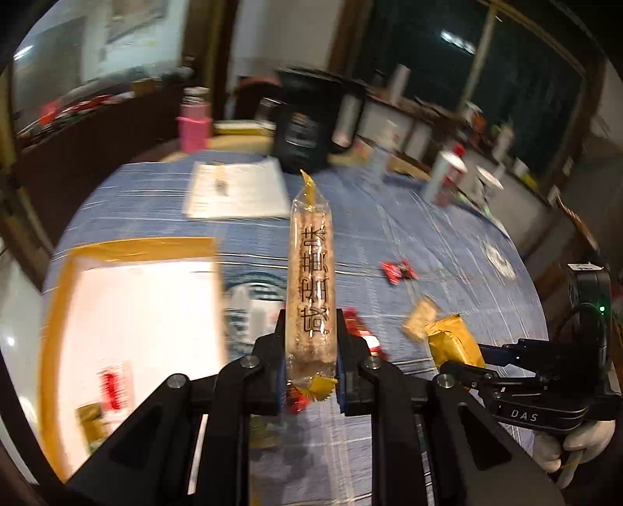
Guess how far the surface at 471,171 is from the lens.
The surface at 471,171 sits about 125.4 centimetres away.

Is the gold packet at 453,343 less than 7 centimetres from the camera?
Nope

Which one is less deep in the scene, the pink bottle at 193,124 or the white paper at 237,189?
I'd say the white paper.

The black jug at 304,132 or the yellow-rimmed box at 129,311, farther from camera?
The black jug, I'd say.

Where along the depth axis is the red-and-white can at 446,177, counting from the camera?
50.2 centimetres, roughly.

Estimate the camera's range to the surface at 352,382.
Around 7.1 centimetres.

